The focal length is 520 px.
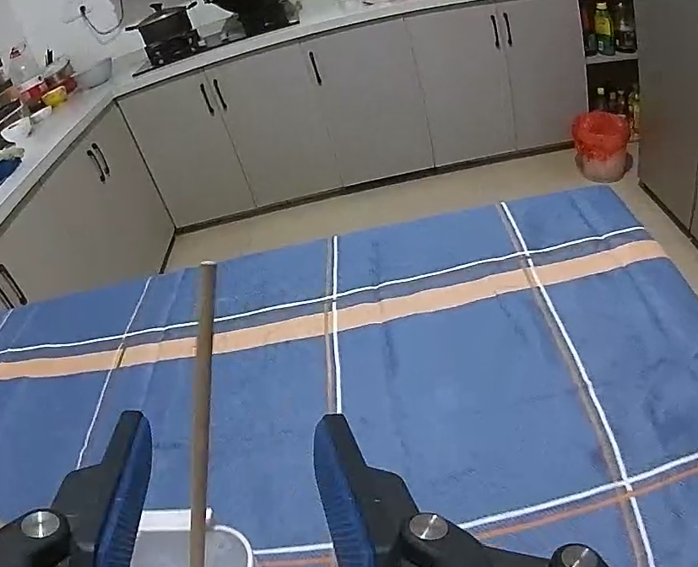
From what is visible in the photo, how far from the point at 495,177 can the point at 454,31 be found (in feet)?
2.015

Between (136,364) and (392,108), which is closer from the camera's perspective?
(136,364)

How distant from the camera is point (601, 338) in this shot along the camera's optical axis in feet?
1.211

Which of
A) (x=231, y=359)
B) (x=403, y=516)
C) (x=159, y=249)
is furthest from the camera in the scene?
(x=159, y=249)

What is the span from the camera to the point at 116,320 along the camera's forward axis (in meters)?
0.515

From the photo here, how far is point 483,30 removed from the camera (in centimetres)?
182.3

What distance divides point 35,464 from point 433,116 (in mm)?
1964

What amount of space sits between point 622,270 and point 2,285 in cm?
122.3

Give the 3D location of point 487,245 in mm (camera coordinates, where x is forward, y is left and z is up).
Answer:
(484, -134, 35)

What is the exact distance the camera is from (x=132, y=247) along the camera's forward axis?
1792mm

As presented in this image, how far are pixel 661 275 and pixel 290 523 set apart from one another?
36.5 cm

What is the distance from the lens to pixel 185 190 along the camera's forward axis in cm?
214.2

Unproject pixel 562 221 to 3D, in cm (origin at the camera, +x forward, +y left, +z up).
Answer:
(48.6, -21.6, 6.1)

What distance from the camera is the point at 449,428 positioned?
1.119ft

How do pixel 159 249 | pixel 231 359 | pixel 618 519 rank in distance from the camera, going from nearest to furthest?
1. pixel 618 519
2. pixel 231 359
3. pixel 159 249

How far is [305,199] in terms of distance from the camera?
7.337 feet

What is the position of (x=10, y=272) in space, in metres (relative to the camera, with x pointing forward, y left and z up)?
(1.068, 0.815, 0.031)

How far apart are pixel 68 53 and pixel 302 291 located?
2.420m

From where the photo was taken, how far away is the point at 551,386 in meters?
0.347

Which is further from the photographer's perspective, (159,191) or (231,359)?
(159,191)

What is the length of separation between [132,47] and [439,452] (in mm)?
2496

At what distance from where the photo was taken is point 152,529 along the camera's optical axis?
214 mm

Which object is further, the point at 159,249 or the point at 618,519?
the point at 159,249
